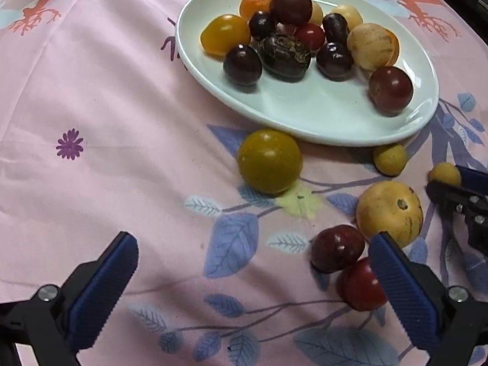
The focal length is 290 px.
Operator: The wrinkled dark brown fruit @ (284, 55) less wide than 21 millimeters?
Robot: no
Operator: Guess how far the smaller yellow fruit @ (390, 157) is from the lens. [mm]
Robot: 193
